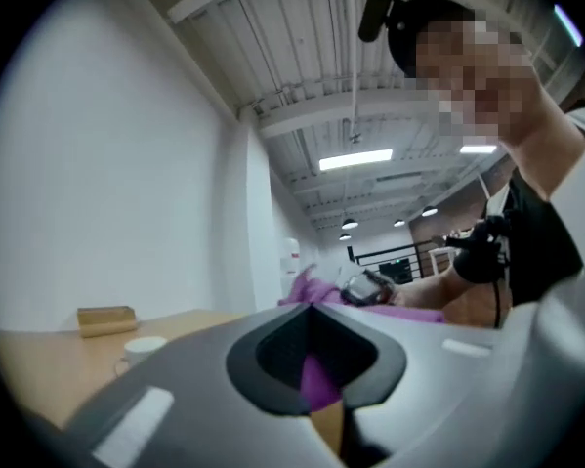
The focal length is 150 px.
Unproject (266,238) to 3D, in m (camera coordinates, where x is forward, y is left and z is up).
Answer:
(1.394, 0.252, -0.047)

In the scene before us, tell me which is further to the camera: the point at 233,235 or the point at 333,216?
the point at 333,216

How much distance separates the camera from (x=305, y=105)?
151.0 centimetres

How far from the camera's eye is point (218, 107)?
1.170 metres

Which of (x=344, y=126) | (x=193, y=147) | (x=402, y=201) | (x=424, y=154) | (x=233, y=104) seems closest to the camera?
(x=193, y=147)

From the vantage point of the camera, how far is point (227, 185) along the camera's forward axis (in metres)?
1.280

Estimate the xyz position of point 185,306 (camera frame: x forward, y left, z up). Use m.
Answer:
(0.733, 0.647, -0.432)

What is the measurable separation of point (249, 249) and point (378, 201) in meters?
4.422

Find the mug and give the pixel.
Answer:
(142, 349)

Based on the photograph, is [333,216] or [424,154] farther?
[333,216]

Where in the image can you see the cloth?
[320, 379]

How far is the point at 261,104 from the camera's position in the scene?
1.531 meters

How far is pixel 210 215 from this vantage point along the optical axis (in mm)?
1090

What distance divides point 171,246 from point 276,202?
2.137m

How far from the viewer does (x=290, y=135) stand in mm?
2138

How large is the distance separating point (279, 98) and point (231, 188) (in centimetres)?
139.7

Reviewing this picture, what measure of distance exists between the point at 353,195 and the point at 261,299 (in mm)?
4152

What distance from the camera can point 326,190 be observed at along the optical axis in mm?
3939

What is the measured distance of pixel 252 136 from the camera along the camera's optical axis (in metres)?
1.446
